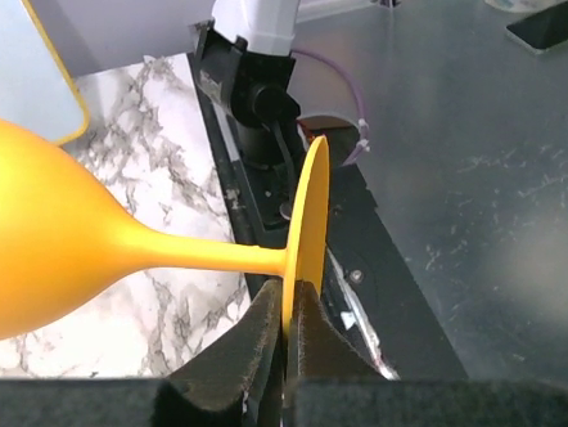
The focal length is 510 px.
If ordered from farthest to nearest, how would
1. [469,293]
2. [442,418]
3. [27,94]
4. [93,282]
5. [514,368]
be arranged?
1. [27,94]
2. [469,293]
3. [514,368]
4. [93,282]
5. [442,418]

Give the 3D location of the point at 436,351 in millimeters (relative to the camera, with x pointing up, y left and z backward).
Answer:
(-111, -123, -396)

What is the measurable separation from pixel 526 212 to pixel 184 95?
435mm

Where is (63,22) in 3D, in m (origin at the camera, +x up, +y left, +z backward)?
(0.259, 0.299, -0.707)

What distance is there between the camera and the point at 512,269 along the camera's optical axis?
0.44 meters

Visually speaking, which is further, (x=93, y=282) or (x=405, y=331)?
(x=405, y=331)

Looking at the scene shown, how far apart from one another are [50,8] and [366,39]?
425 mm

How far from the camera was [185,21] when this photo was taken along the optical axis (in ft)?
2.47

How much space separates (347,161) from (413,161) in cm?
7.1

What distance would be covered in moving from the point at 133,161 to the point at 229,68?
20.7 cm

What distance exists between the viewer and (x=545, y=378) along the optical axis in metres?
0.37

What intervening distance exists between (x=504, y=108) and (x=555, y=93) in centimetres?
7.1

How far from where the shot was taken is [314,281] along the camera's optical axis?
0.17 metres

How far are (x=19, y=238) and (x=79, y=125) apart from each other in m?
0.49

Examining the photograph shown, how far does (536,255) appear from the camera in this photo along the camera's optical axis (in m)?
0.45

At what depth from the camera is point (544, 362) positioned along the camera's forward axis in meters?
0.38

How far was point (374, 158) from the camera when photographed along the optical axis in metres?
0.55

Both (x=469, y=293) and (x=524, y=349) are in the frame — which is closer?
(x=524, y=349)

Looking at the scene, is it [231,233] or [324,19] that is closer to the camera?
[231,233]

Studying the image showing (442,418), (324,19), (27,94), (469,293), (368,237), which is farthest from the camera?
(324,19)

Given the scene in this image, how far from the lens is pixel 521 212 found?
1.569 ft

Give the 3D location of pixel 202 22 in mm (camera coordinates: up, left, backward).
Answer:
(283, 120, -762)

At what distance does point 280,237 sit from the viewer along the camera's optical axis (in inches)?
19.37
